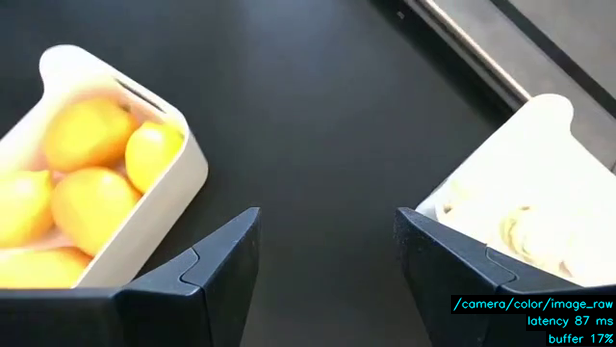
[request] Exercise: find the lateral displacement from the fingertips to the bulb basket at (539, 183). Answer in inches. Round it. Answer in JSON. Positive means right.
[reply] {"right_in": 7}
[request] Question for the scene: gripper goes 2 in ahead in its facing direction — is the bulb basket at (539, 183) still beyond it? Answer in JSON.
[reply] {"result": true}
